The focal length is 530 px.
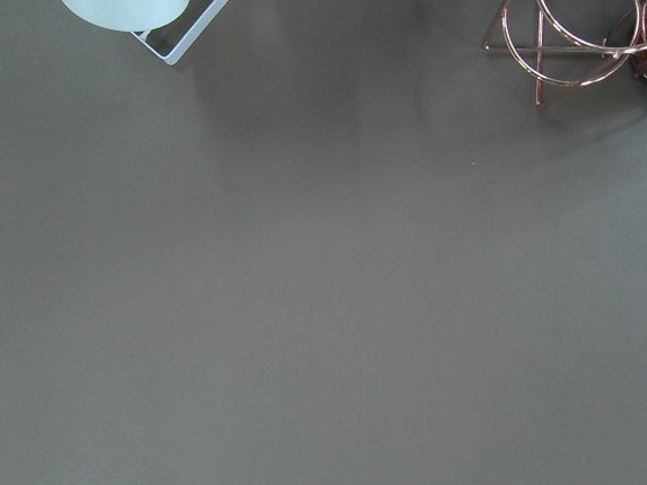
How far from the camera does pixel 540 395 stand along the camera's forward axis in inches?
14.94

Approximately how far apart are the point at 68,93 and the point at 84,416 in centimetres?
24.8

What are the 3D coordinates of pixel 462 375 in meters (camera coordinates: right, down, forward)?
(0.102, 0.098, 0.384)

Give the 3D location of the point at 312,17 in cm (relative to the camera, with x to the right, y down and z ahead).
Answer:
(-0.8, -16.8, 39.4)

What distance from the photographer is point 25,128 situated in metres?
0.41

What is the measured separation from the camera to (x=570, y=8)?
1.248ft

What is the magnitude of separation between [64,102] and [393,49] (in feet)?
0.83

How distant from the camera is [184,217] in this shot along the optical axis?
0.40m

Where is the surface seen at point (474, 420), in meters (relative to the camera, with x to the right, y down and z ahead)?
(0.111, 0.131, 0.383)

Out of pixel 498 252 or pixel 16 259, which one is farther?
pixel 16 259

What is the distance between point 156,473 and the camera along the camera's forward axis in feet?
1.31

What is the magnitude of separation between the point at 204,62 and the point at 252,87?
1.61 inches

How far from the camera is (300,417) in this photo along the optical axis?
1.287 feet

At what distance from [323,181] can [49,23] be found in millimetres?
245

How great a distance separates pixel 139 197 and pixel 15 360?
6.25 inches

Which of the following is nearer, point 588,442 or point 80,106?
point 588,442

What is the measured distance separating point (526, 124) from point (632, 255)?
122 millimetres

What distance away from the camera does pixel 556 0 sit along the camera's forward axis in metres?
0.38

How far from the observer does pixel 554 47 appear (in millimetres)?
378

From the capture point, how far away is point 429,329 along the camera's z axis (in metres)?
0.39
